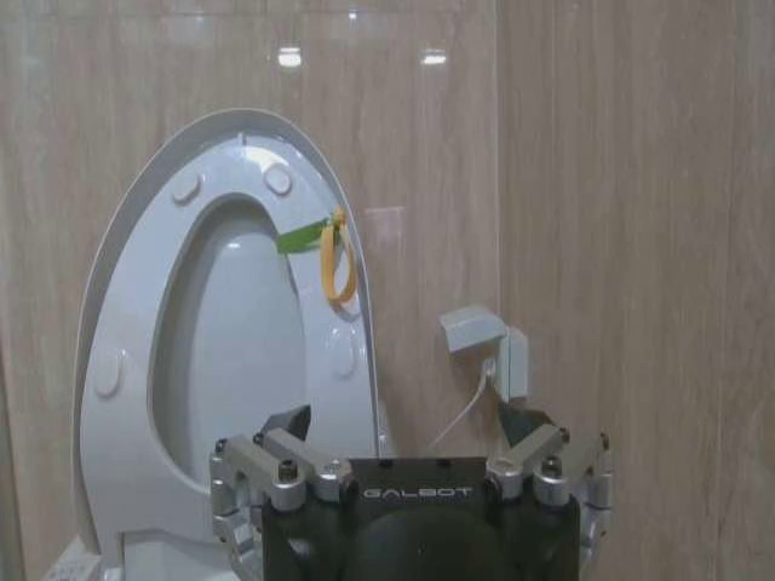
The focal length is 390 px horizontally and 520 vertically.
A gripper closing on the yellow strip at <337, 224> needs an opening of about 0.04 m.
